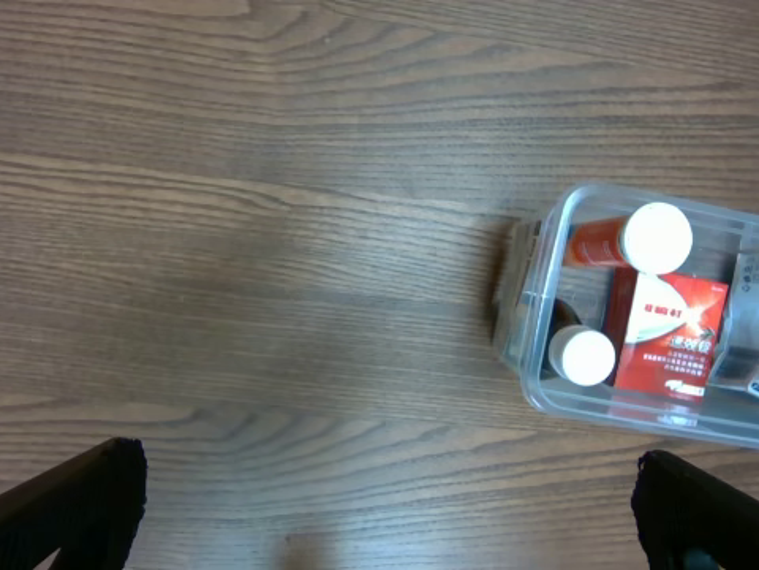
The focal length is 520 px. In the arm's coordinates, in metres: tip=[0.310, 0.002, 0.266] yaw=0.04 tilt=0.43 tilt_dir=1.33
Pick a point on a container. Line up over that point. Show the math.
Container: at (736, 420)
Going straight down, the gripper lands at: (337, 316)
Error right in the picture ~ 0.269 m
Error up in the picture ~ -0.067 m
Picture right, in the arm's axes = (cos(yaw), sin(yaw)) = (cos(0.04), sin(0.04)) = (0.999, 0.040)
Picture up, in the arm's axes = (-sin(yaw), cos(yaw)) = (-0.040, 0.999)
Move = error right * picture right + error up * picture up = 0.269 * (0.999, 0.040) + (-0.067) * (-0.040, 0.999) = (0.271, -0.056) m
Target = tip + move = (0.310, 0.002) + (0.271, -0.056) = (0.581, -0.054) m
Distance to move = sqrt(0.271**2 + (-0.056)**2) = 0.277 m
Already lined up (within 0.02 m)? 0.277 >= 0.02, so no
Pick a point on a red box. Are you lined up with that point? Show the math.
Red box: at (664, 307)
Going straight down, the gripper lands at: (337, 316)
Error right in the picture ~ 0.225 m
Error up in the picture ~ 0.009 m
Picture right, in the arm's axes = (cos(yaw), sin(yaw)) = (cos(0.04), sin(0.04)) = (0.999, 0.040)
Picture up, in the arm's axes = (-sin(yaw), cos(yaw)) = (-0.040, 0.999)
Move = error right * picture right + error up * picture up = 0.225 * (0.999, 0.040) + 0.009 * (-0.040, 0.999) = (0.224, 0.018) m
Target = tip + move = (0.310, 0.002) + (0.224, 0.018) = (0.534, 0.020) m
Distance to move = sqrt(0.224**2 + 0.018**2) = 0.225 m
Lined up (within 0.02 m)? 0.225 >= 0.02, so no
